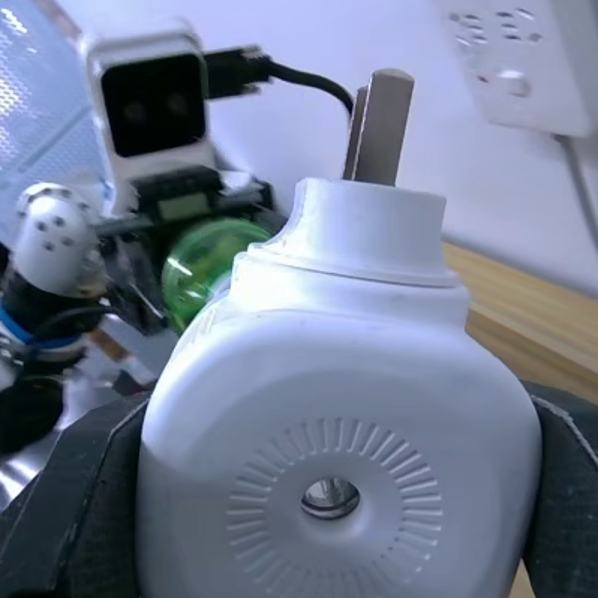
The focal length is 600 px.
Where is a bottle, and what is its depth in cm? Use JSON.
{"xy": [340, 448], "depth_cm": 8.0}
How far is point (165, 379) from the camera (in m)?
0.077
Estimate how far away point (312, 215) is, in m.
0.081
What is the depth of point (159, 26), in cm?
22.0
